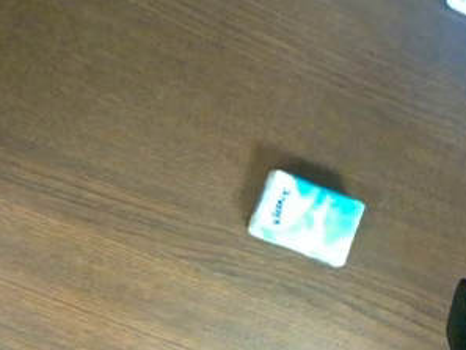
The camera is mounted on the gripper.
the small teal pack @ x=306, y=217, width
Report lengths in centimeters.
5.2 cm.
